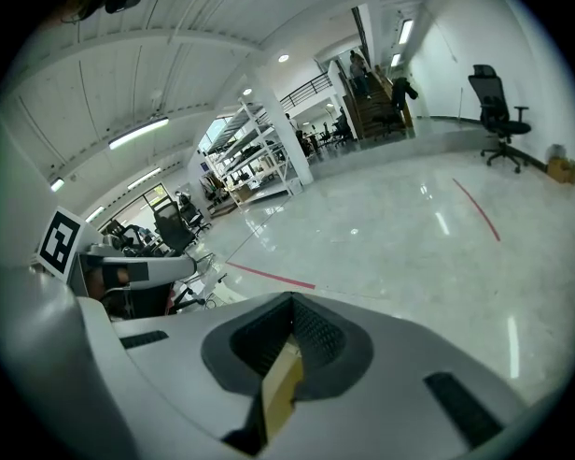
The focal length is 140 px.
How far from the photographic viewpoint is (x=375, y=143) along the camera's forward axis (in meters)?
2.052

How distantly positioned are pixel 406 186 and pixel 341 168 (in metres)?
1.433

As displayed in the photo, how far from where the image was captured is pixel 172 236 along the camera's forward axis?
1.482 m

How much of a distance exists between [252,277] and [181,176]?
5.892 m

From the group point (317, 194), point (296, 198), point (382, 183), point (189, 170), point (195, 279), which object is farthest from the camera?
point (189, 170)

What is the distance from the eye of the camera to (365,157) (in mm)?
2001

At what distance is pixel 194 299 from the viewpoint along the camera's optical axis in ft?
3.647

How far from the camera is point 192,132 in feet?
11.010

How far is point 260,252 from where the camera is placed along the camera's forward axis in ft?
4.716

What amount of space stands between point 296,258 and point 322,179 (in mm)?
2002

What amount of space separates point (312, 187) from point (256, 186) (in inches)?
91.11

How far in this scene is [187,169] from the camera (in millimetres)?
4834

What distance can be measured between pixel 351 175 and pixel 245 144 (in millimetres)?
2416

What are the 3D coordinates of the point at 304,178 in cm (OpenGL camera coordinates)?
(34.9, 105.7, -275.4)

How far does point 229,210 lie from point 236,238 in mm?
2608

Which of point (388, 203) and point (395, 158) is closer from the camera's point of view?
point (388, 203)

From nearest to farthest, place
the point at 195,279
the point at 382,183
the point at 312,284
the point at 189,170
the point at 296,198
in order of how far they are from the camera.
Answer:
the point at 312,284 < the point at 382,183 < the point at 195,279 < the point at 296,198 < the point at 189,170

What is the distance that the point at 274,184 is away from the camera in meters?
3.210

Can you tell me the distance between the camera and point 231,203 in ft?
15.970

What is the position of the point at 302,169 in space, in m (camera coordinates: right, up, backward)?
(0.304, 1.206, -2.674)

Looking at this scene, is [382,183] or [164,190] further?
[164,190]

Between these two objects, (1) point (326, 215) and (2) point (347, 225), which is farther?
(1) point (326, 215)

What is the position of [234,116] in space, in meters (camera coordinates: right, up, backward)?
(-0.979, 2.058, -2.068)
